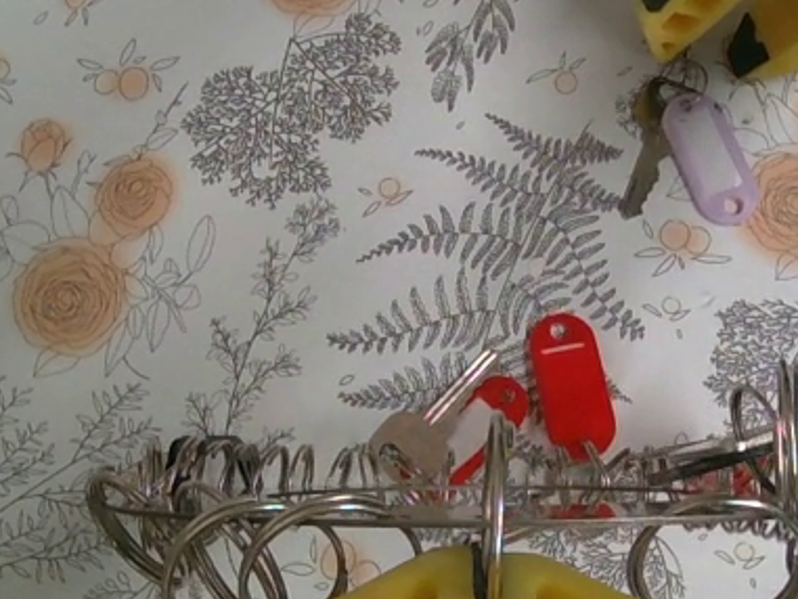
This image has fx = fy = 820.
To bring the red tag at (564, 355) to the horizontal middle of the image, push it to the left.
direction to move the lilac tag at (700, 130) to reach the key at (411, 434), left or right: left
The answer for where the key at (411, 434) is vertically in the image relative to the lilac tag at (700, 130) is down.
